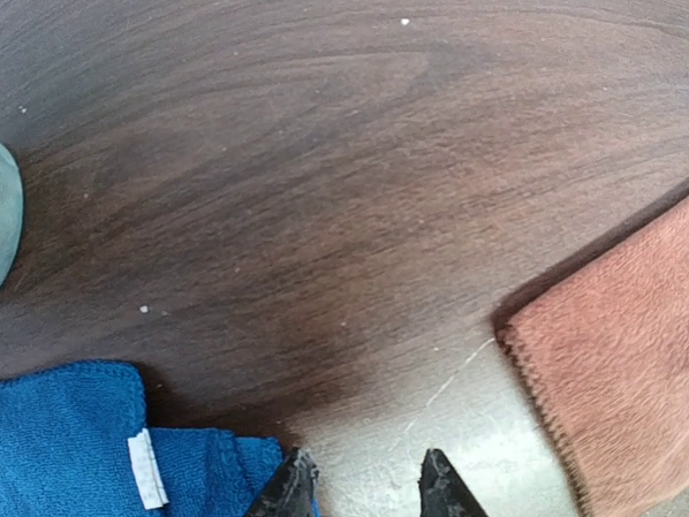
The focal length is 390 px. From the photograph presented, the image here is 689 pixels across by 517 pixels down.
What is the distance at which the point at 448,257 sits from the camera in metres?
0.128

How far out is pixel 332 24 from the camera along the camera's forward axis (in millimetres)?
130

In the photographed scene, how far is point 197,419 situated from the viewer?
0.122 m

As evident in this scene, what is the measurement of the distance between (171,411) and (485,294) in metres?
0.119

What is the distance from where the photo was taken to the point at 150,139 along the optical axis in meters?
0.126

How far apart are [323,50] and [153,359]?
0.127 meters

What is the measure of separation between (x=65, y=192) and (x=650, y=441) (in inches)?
10.90

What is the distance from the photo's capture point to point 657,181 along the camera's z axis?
13.4 cm

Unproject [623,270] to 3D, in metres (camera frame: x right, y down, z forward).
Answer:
(0.115, 0.004, 0.131)

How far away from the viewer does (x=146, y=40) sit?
0.416ft

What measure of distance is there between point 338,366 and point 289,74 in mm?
104

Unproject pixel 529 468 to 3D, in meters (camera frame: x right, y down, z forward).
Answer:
(0.073, 0.083, 0.126)

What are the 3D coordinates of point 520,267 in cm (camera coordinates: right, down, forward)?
(6.3, 0.3, 12.9)

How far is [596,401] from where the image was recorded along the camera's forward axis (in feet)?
0.422

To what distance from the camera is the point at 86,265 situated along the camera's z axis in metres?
0.123

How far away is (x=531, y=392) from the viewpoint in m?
0.128

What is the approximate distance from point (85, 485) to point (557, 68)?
23.8 cm

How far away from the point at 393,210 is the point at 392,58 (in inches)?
2.30
